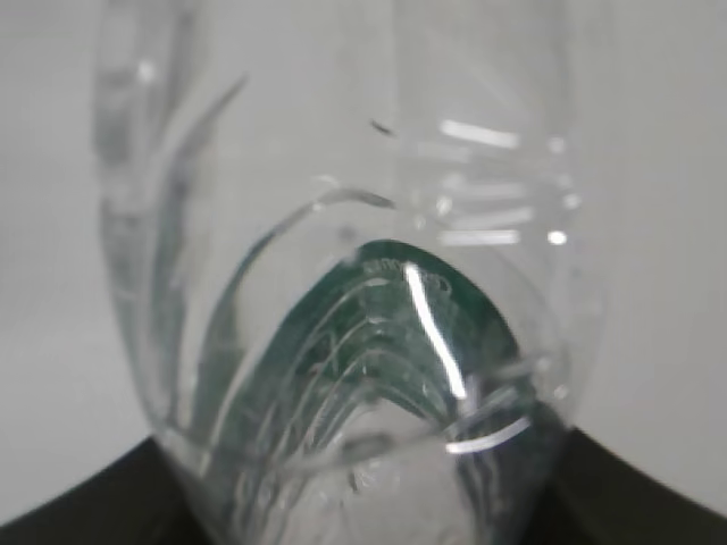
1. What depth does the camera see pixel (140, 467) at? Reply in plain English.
Somewhere near 3.0 inches.
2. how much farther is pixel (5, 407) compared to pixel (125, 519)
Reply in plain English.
That's about 7.3 inches.
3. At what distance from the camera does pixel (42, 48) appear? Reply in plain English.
Somewhere near 8.4 inches.
